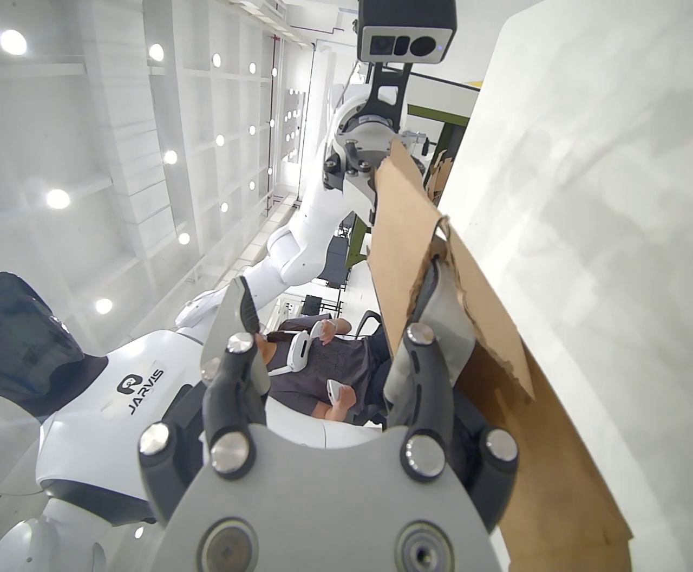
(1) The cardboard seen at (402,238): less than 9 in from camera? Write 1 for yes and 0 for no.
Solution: 1
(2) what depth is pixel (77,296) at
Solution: 143.2 in
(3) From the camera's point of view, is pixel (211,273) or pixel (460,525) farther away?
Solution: Pixel (211,273)
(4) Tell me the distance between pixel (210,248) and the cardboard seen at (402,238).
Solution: 273.5 in
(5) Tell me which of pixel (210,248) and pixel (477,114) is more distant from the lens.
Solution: Pixel (210,248)
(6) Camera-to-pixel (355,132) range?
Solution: 9.5 in
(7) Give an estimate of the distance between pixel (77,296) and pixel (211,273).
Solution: 108.7 in
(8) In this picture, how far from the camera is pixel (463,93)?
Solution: 49.0 in
